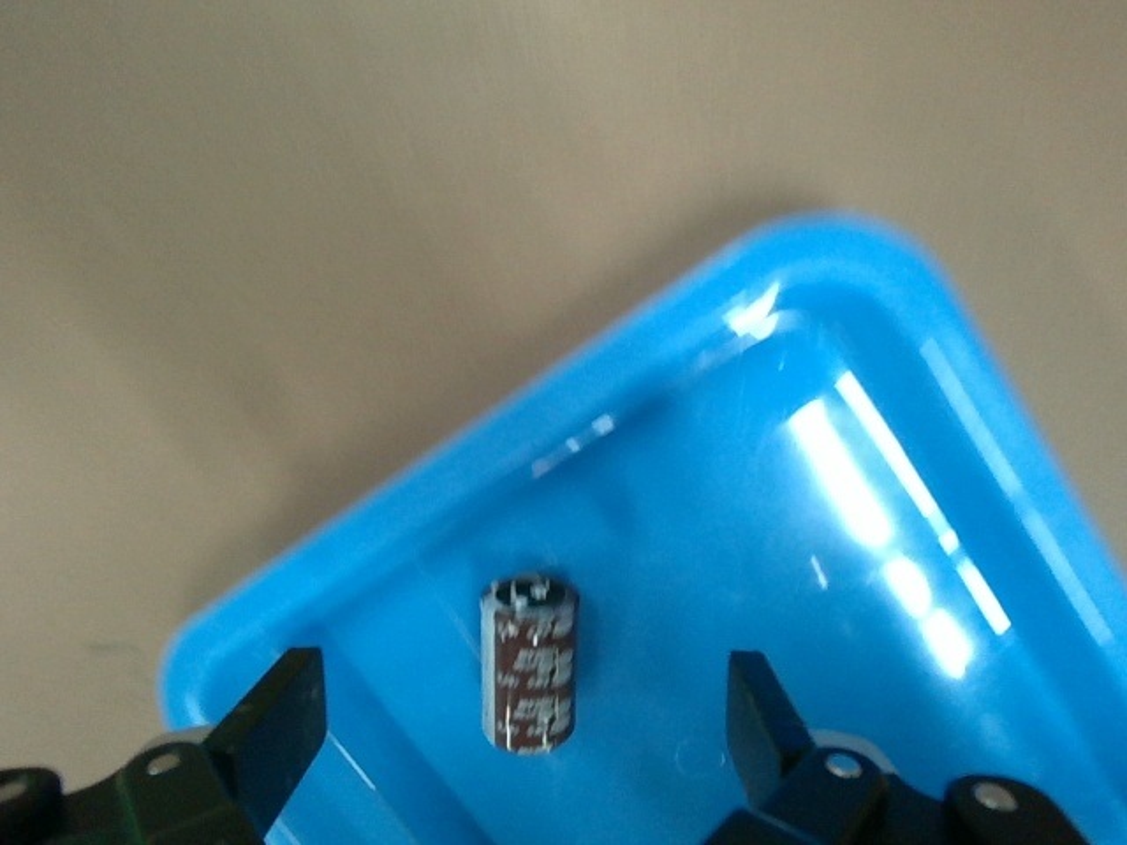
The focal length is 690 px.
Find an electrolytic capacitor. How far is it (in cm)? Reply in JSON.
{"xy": [530, 611], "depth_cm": 19.8}
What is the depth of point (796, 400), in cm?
20.0
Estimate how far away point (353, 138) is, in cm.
20.1
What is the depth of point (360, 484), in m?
0.223
